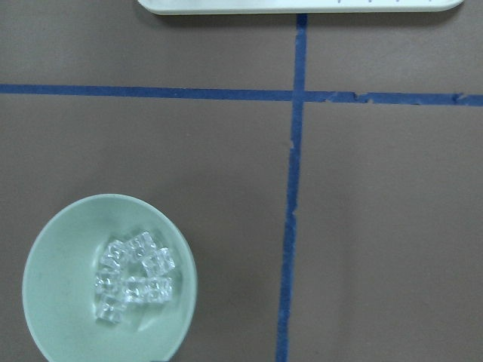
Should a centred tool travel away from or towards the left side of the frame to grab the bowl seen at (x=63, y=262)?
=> towards
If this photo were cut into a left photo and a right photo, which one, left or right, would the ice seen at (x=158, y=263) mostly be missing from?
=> right
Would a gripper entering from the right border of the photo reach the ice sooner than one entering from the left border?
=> no
